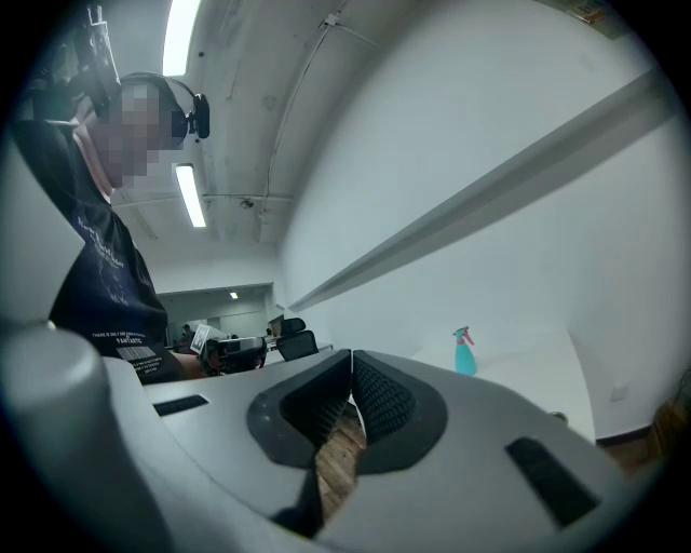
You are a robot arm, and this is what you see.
What's the range from the camera to the surface at (300, 287), in feet? Return JSON.
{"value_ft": 7.7}
Ranking the surface at (321, 278) and the surface at (425, 247) by distance from the camera, which comes out farther? Return JSON.
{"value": "surface at (321, 278)"}
Could you check which is nearer to the camera, the bottle @ (463, 353) or the surface at (208, 283)? Return JSON.
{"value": "bottle @ (463, 353)"}
What distance separates the surface at (301, 309) from the bottle @ (463, 353), in feet? Return JSON.
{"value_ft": 9.2}
What's the distance to the surface at (338, 240) from the camera position, in feet? Return JSON.
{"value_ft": 4.5}
Looking at this photo, what's the depth of the surface at (301, 309), in feet? Return JSON.
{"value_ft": 9.6}
So how far is the surface at (425, 247) from the surface at (321, 278), in feet? Return JSON.
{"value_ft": 3.7}
Determine whether the surface at (252, 283) is located at a distance greater than 22 feet from the camera. Return JSON.
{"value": false}
